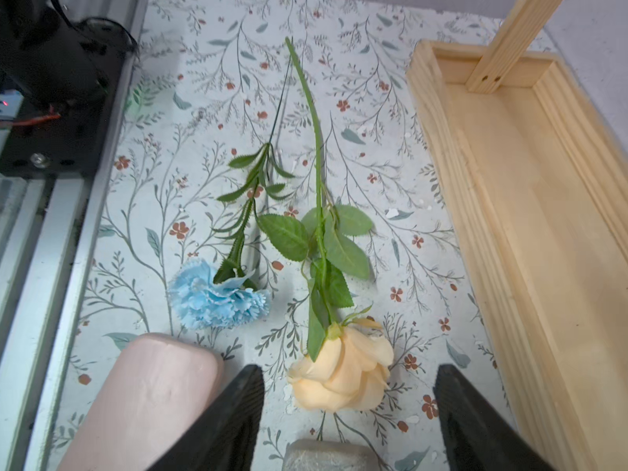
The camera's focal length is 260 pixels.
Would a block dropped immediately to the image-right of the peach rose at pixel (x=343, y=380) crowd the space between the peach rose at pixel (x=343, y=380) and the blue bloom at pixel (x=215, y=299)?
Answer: No.
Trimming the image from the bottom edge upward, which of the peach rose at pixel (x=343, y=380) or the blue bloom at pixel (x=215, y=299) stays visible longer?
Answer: The blue bloom.
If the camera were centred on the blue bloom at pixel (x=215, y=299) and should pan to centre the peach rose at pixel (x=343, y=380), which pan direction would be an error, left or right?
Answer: Left.
